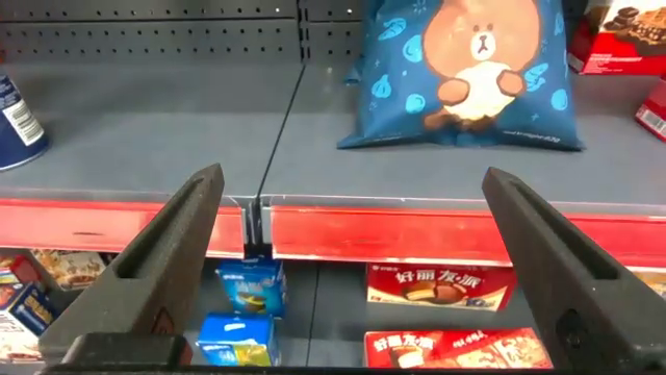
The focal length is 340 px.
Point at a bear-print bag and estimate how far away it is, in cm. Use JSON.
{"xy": [465, 86], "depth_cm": 28.2}
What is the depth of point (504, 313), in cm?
64.1
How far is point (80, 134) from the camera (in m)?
0.347
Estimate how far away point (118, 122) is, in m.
0.366
